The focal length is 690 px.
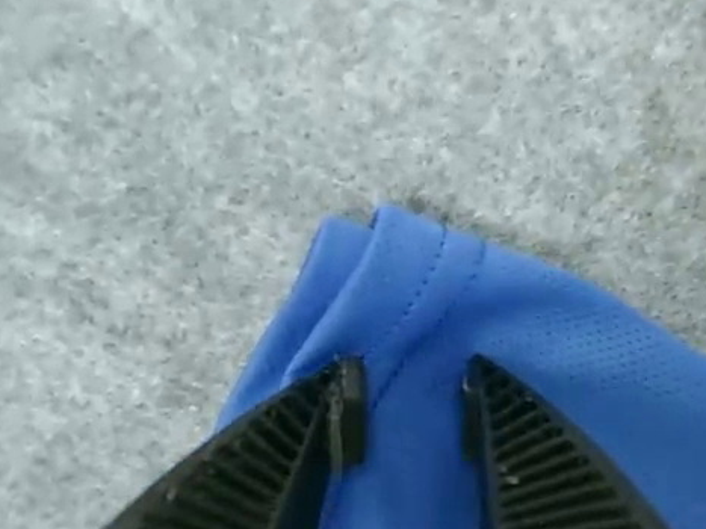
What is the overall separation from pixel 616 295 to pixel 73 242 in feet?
0.322

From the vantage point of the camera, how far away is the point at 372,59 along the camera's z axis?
12.0 cm

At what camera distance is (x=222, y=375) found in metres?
0.129

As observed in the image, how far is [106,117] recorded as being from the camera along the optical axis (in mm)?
123

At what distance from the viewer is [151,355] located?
129 mm

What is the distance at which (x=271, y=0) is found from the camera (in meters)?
0.119

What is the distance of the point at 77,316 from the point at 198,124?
0.041 m

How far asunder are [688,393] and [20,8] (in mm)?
134

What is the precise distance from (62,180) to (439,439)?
3.20 inches

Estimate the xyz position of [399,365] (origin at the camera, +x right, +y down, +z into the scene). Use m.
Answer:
(0.008, 0.018, 0.123)

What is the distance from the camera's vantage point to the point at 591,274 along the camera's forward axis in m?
0.124

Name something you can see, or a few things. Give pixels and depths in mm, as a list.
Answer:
- blue shirt (643, 422): 121 mm

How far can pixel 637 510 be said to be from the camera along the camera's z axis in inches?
3.38

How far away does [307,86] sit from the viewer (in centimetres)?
12.1

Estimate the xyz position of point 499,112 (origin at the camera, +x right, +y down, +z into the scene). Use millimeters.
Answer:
(26, -27, 120)
